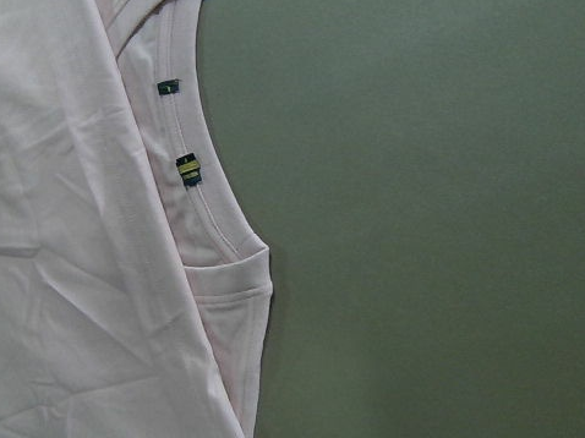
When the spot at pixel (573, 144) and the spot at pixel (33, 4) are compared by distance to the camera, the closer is the spot at pixel (573, 144).
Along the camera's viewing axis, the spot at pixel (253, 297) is 12.0 in out.
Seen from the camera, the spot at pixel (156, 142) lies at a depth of 12.8 in.
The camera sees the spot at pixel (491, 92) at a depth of 11.0 in.
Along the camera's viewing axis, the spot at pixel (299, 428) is 11.6 in out.
